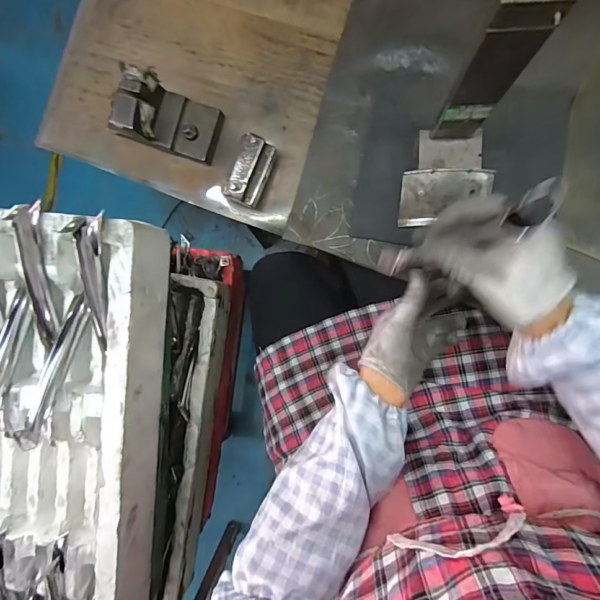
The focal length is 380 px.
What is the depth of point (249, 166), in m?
0.413
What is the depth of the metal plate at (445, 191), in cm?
39.8
